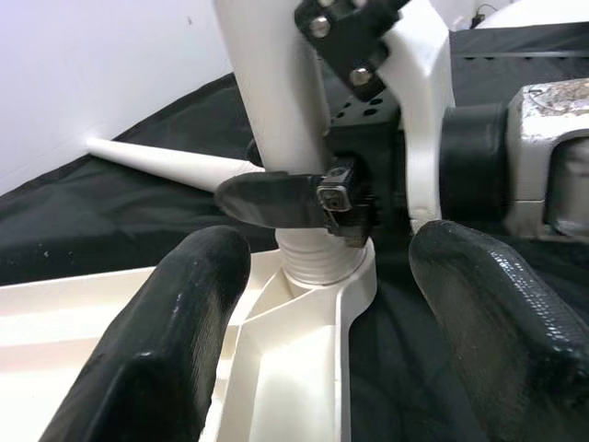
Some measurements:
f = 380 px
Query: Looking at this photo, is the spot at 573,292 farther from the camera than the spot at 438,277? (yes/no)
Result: yes
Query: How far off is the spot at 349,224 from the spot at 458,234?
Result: Close to 6.6 cm.
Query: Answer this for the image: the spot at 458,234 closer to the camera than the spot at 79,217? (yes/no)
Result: yes
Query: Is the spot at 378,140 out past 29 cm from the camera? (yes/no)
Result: no
